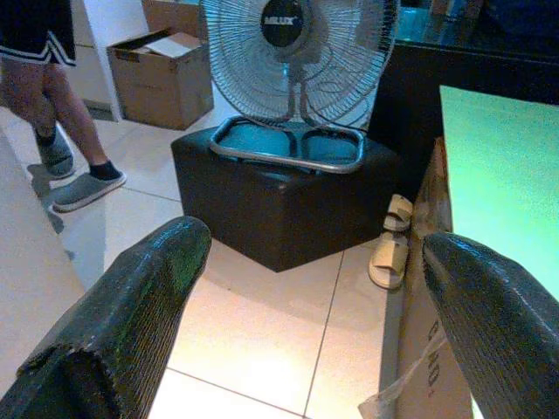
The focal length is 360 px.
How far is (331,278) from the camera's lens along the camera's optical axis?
3.189ft

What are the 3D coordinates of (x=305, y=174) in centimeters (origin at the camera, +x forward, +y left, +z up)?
(83.3, -4.9, 9.0)

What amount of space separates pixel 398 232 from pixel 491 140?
56.4 centimetres

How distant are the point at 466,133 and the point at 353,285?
0.54 meters

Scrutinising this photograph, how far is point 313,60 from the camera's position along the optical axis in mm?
794

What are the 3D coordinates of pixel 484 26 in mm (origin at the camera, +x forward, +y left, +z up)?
(1032, -588, 550)

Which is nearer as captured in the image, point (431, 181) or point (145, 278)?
point (145, 278)

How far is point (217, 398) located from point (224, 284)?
285 mm

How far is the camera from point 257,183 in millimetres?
842

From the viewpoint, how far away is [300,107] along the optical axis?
2.917 feet

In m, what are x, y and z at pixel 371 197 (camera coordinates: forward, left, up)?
(0.948, -0.233, 0.040)

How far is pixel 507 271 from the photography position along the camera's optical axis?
74 millimetres

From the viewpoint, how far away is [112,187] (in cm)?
121.9

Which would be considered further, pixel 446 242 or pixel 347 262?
pixel 347 262

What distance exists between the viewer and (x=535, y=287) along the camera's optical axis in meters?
0.07

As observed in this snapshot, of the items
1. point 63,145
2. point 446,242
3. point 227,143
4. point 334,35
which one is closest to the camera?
point 446,242

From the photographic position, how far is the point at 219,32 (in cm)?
77.8

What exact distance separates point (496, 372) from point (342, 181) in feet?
2.63

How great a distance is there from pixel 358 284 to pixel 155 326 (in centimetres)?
93.2

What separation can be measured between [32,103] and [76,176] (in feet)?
1.24

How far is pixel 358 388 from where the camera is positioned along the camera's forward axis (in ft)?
2.54

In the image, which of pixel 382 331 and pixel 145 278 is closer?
pixel 145 278

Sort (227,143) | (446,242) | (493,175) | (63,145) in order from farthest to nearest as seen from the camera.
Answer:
1. (63,145)
2. (227,143)
3. (493,175)
4. (446,242)
